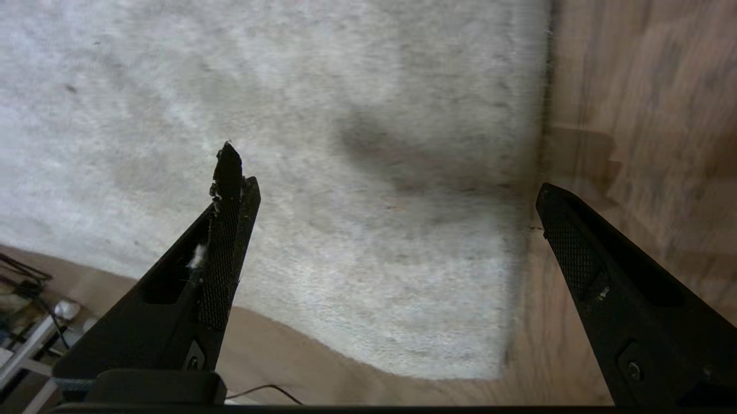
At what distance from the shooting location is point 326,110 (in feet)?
0.56

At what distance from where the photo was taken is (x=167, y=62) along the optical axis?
0.585 ft

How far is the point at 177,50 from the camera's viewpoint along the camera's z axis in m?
0.17

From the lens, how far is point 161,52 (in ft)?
0.57

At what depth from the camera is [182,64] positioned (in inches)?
6.97

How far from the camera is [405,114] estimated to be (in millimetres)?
158

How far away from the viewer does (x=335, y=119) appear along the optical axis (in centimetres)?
17.2
